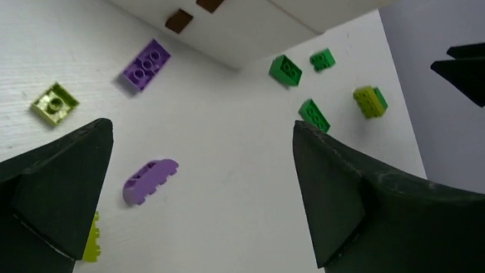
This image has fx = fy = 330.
Q1. If the robot picked up the green brick at (284, 71), would it need to carry it left or right to reach the purple lego at (141, 185)?
A1. left

Q2. To reach the purple lego at (141, 185), which vertical direction in the picture must the green brick at (284, 71) travel?
A2. down

Q3. With the camera as the reference point, is the green brick at (284, 71) closer or farther than the purple lego at (141, 185)?
A3. farther

